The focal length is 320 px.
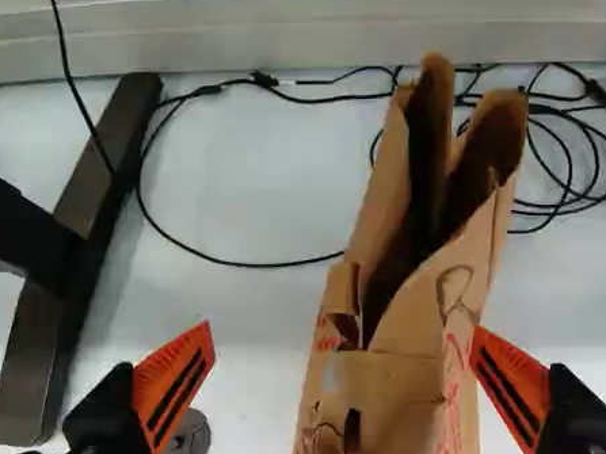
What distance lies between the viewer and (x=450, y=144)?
142 mm

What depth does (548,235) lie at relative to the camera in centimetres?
43.4

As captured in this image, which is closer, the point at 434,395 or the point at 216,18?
the point at 434,395

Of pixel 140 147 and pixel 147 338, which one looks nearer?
pixel 147 338

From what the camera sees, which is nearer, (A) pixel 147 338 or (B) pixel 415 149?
(B) pixel 415 149

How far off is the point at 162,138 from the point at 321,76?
313 millimetres

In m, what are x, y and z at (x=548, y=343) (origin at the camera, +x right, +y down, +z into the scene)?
(0.315, 0.149, 0.364)

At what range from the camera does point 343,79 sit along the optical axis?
638mm

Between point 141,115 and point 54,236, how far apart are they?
0.271 meters

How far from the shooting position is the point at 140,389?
0.127 metres

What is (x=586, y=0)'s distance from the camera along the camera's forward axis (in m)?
0.498

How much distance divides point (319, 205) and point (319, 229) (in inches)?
1.71

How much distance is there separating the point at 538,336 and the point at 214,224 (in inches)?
19.11

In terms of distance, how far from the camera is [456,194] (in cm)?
14.6

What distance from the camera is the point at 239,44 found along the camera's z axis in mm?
630

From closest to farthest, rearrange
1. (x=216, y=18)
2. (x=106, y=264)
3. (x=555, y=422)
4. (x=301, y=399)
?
(x=555, y=422), (x=301, y=399), (x=106, y=264), (x=216, y=18)

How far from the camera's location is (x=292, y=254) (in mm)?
479

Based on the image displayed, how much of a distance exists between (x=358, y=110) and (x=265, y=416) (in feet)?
1.679

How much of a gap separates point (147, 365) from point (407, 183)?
0.448 feet

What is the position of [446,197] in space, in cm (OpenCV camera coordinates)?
(6.8, -1.4, 14.8)

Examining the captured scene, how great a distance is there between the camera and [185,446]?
373 mm

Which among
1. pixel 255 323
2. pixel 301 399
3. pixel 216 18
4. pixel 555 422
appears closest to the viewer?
pixel 555 422

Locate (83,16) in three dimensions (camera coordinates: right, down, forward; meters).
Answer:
(-0.361, -0.346, 0.621)
